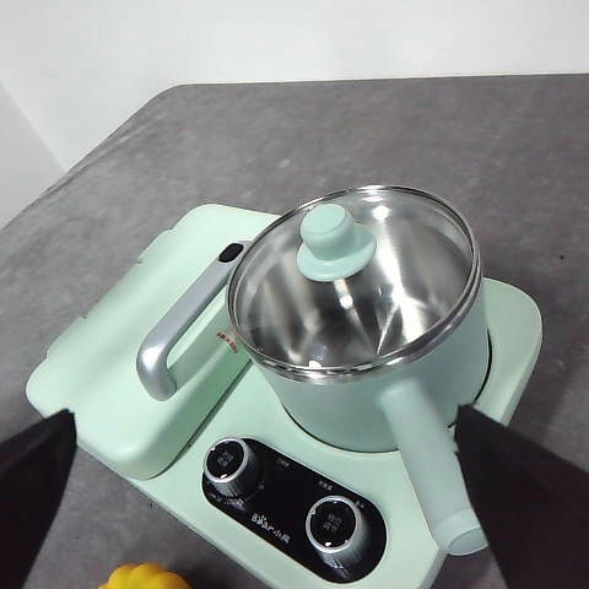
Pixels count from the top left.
fingertip-to-lid at <362, 276> lateral offset - Right 6 centimeters
remaining end effector advance to the lid at <362, 276> - 20 centimeters
